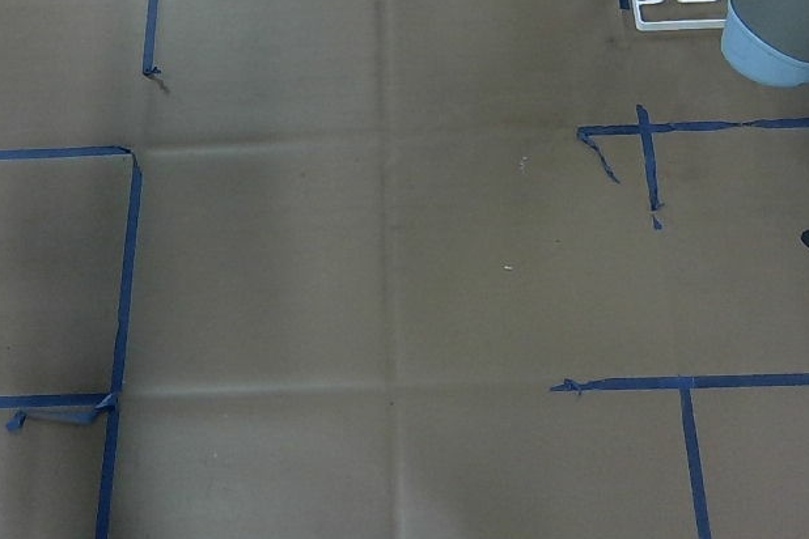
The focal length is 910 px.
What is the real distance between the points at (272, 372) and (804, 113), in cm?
55.3
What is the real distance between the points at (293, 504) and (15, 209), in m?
0.383
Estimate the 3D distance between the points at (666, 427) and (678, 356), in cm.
6.1
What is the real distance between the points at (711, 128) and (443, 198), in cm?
26.4
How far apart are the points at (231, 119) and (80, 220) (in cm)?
17.2
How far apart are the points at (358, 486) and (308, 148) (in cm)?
31.4
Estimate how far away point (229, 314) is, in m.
0.825
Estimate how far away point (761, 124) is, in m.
0.868
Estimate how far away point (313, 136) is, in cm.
89.4
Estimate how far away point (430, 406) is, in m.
0.778
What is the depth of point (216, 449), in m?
0.775
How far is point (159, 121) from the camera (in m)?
0.907
